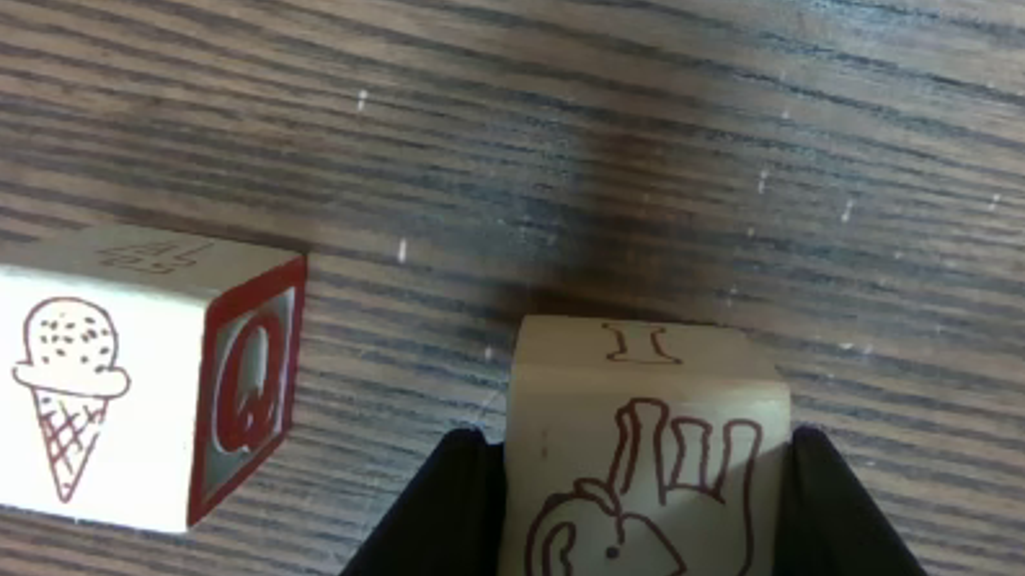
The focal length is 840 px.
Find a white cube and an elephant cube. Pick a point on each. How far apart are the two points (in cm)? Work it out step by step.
White cube: at (125, 365), depth ≈ 9.7 cm
Elephant cube: at (651, 406), depth ≈ 8.2 cm
Offset in the image plane ≈ 6.1 cm
Depth offset = 9.7 − 8.2 = 1.5 cm
Total distance = √(offset in the image plane² + depth offset²) = √(6.1² + 1.5²) = 6.3 cm
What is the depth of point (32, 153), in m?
0.125
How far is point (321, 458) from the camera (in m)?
0.128
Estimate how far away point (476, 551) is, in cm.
7.9
